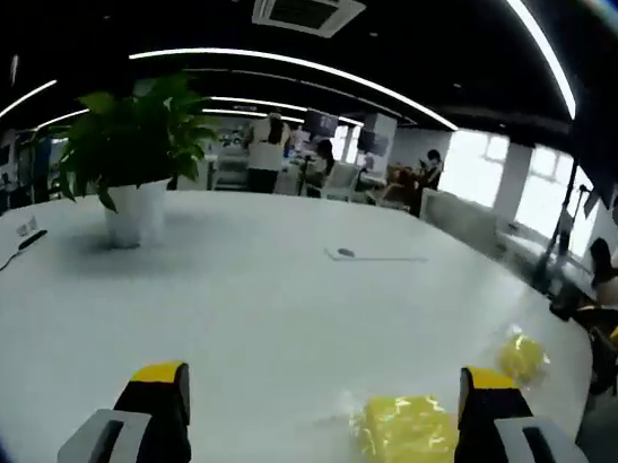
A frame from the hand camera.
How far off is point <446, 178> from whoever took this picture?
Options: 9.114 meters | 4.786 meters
4.786 meters
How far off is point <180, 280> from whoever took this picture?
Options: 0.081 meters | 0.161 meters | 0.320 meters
0.320 meters
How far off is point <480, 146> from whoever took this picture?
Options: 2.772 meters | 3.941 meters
3.941 meters
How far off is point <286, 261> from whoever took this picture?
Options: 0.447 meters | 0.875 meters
0.447 meters
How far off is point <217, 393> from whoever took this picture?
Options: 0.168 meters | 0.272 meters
0.168 meters
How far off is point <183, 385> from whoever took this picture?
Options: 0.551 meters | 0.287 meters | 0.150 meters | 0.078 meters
0.078 meters
